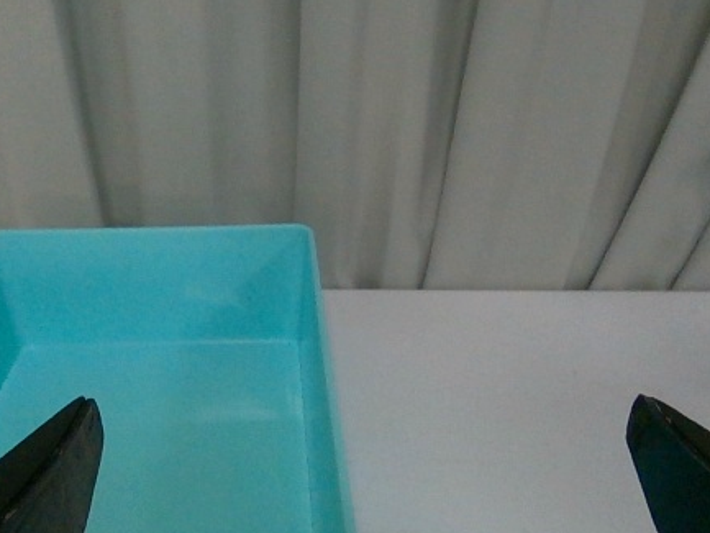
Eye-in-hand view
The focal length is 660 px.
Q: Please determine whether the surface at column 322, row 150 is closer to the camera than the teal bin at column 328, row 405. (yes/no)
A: No.
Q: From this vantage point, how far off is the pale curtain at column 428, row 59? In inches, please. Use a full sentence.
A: The pale curtain at column 428, row 59 sits 18.5 inches from the camera.
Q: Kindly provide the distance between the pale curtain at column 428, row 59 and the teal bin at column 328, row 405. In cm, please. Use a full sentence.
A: The distance separating the pale curtain at column 428, row 59 and the teal bin at column 328, row 405 is roughly 27.3 centimeters.
